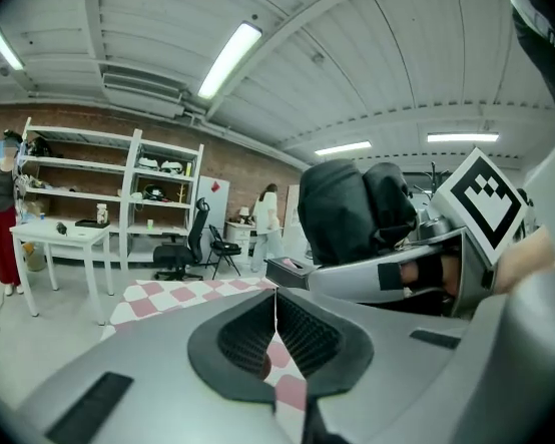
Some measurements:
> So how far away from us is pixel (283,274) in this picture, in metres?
Approx. 0.63 meters
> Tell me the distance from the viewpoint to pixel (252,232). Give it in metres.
Approx. 3.66 meters
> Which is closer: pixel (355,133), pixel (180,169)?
Pixel (180,169)
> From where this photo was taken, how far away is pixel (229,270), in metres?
Approx. 2.54 meters
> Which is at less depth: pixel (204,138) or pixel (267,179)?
Pixel (204,138)
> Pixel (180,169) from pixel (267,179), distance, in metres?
Approx. 2.25 meters
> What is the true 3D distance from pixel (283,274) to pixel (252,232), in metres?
Approx. 3.09 meters
